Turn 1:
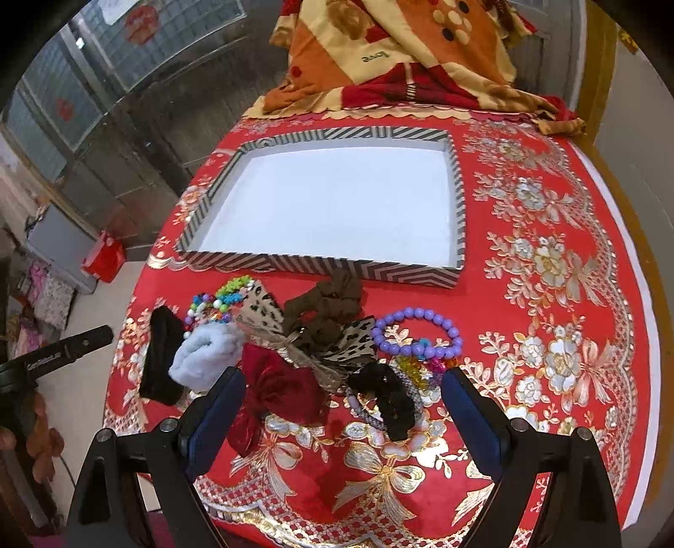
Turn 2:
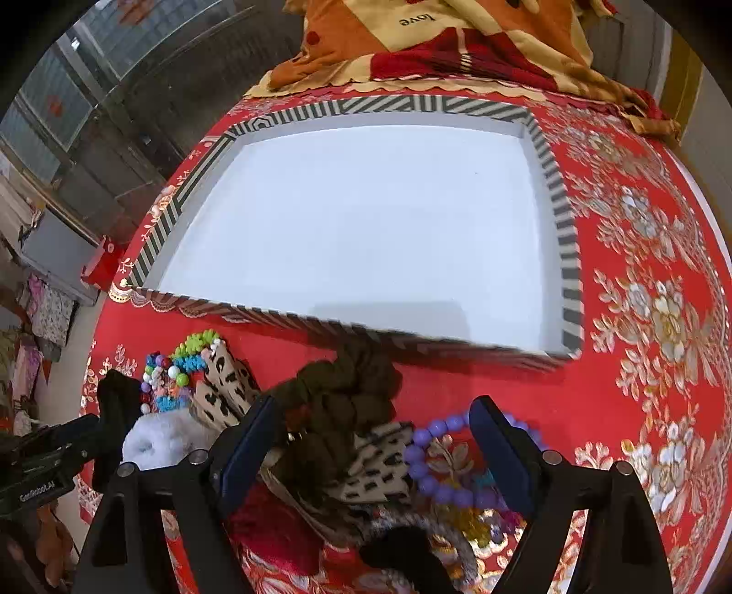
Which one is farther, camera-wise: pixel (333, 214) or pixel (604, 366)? pixel (333, 214)
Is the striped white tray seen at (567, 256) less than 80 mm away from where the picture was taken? No.
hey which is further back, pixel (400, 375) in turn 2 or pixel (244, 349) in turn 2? pixel (244, 349) in turn 2
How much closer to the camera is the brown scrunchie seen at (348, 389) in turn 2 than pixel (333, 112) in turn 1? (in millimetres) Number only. 282
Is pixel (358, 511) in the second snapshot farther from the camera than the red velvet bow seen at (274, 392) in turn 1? No.
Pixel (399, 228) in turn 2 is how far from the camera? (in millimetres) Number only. 181
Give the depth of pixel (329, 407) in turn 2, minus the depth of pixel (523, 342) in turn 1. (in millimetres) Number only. -62
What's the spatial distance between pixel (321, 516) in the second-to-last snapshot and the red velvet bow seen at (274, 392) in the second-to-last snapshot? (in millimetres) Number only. 121
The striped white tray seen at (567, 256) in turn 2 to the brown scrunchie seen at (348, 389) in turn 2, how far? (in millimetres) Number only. 135
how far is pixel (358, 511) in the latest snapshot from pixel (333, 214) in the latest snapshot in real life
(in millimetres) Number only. 191
